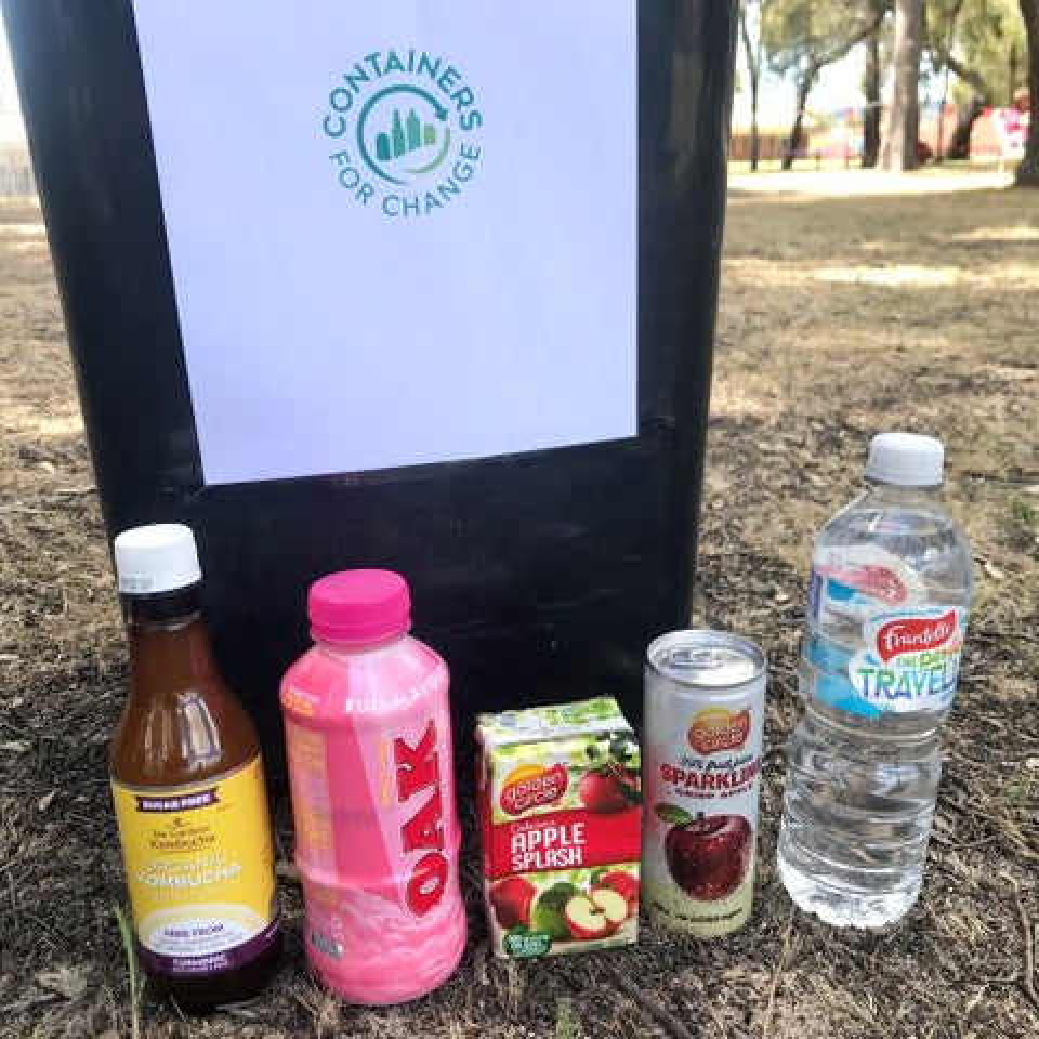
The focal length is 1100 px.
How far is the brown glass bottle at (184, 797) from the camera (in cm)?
43.2
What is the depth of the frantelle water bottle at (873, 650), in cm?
55.0
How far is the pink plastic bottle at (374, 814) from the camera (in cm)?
44.4
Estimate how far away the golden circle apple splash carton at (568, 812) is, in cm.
47.4
